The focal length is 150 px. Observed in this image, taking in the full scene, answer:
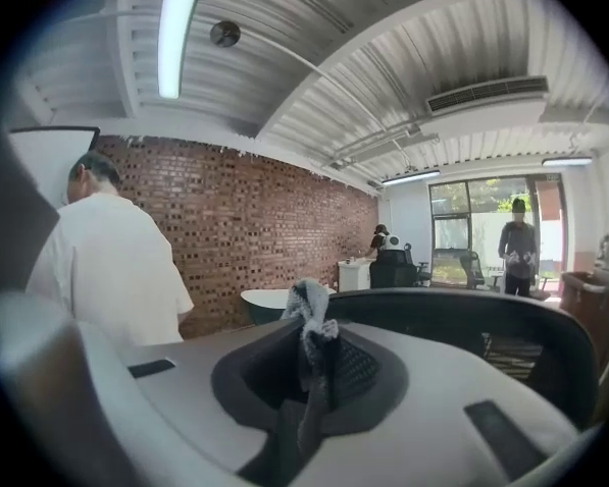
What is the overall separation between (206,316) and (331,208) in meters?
2.469

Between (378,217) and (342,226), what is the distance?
4.994ft

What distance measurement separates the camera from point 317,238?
98.69 inches

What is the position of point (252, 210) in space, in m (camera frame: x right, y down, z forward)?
(-0.648, -0.411, 1.848)

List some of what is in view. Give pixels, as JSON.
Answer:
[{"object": "grey cloth", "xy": [309, 326]}]

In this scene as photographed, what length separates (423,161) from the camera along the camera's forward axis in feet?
7.652

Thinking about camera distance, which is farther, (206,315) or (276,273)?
(276,273)

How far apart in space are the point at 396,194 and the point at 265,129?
3.268 m

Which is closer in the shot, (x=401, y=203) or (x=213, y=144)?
(x=213, y=144)

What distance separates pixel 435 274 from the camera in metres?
2.735

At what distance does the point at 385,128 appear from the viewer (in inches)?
59.34

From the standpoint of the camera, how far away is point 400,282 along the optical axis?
1257 millimetres

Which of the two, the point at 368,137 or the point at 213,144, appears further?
the point at 368,137

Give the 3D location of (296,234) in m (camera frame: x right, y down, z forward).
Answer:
(-0.120, -0.128, 2.253)

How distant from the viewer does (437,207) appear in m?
2.725

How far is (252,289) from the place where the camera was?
72.52 inches

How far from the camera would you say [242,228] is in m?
1.778

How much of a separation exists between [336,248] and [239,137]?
2.311 m
